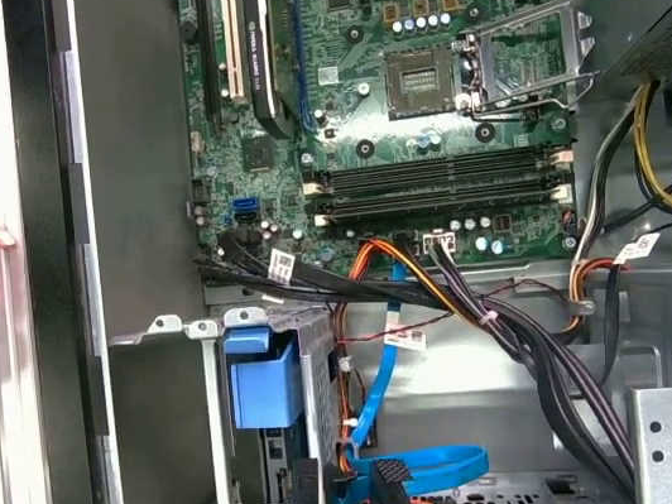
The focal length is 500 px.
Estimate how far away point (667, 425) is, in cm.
16.6
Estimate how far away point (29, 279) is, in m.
0.194
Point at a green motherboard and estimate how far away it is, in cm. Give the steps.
Pixel: (369, 145)
Endpoints: (189, 129), (571, 117)
Span in pixels = √((571 - 189)² + (129 - 117)²) = 382 px
Physical span ≈ 24.5 cm
Distance from the camera = focal length × physical span / span in pixels = 500 × 24.5 / 382 = 32.1 cm
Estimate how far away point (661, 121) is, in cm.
30.0
